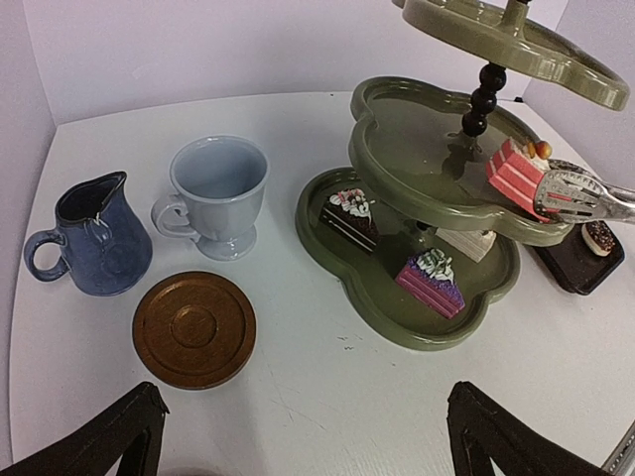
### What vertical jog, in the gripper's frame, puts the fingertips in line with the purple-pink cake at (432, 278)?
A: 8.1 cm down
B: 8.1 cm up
A

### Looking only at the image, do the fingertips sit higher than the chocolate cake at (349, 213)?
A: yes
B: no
B

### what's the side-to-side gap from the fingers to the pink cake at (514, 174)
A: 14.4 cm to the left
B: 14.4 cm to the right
B

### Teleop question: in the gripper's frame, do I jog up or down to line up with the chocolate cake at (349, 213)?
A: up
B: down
B

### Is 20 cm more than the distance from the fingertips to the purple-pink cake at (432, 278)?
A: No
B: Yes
A

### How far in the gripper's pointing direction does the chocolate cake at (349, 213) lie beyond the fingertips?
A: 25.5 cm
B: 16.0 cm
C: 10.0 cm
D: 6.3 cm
A

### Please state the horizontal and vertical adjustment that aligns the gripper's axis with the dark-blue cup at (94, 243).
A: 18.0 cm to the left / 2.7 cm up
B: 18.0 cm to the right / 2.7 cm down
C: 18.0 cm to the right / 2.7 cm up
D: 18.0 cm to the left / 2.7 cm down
D

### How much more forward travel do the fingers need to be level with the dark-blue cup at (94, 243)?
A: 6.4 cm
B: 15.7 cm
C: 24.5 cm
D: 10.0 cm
B

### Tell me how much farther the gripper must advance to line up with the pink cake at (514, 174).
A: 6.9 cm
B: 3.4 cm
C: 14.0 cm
C

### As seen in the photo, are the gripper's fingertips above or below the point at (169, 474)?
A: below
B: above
B

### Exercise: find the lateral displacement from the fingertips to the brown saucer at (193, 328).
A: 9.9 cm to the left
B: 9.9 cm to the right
A

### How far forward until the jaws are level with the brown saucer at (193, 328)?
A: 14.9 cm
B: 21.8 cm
A

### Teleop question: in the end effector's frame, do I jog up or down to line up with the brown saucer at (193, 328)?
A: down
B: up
A

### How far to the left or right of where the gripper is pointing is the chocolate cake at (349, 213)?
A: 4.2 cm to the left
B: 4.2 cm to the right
B

